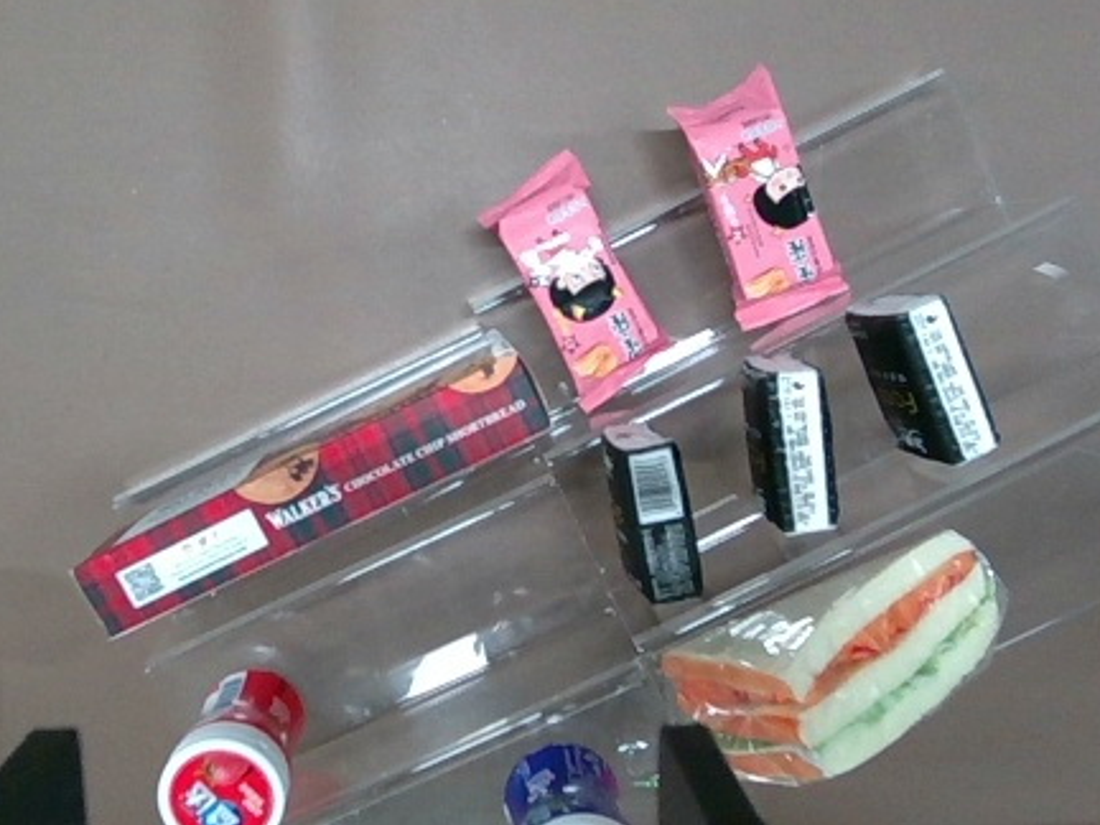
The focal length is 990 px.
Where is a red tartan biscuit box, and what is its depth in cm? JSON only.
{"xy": [467, 416], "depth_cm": 45.9}
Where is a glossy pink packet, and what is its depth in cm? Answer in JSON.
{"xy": [782, 268], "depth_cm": 49.5}
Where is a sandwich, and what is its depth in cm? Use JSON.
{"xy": [813, 683], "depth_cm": 34.6}
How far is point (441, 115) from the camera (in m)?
0.56
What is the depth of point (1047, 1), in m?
0.55
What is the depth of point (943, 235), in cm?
55.6
